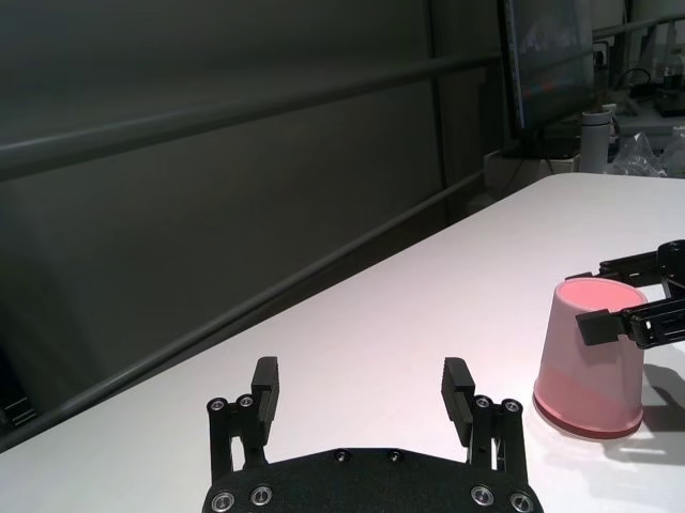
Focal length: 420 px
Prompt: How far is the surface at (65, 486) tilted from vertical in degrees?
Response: 90

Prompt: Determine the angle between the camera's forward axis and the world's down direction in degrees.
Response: 67

